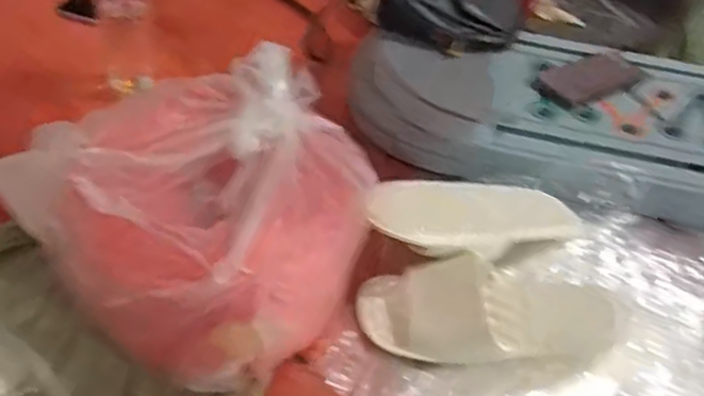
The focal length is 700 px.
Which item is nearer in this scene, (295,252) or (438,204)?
(295,252)

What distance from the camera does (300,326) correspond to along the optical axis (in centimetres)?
63.0

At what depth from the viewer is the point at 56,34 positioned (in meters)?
1.052

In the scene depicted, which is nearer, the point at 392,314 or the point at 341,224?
the point at 341,224

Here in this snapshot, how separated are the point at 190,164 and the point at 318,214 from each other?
0.430 feet

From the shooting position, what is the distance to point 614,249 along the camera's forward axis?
0.738m

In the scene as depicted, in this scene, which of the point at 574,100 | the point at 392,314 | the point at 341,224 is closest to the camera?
the point at 341,224

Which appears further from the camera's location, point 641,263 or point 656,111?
point 656,111

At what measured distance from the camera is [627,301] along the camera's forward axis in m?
0.693

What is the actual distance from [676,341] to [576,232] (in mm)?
143

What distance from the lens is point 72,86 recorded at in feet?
3.253

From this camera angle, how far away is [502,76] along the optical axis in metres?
0.854

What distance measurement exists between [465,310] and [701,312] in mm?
248

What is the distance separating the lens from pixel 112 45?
3.537 feet

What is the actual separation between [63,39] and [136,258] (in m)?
0.619

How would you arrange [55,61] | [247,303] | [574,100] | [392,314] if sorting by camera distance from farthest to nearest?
[55,61], [574,100], [392,314], [247,303]

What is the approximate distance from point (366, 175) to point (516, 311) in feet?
0.630

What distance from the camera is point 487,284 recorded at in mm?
680

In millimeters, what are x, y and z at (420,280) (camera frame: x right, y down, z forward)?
(65, 79, 673)

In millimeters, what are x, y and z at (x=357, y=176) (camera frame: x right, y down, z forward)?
(5, -21, 667)

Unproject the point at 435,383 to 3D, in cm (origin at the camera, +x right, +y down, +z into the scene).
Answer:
(7.5, 16.9, 64.1)

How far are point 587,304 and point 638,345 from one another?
58mm

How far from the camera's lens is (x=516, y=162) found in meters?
0.807
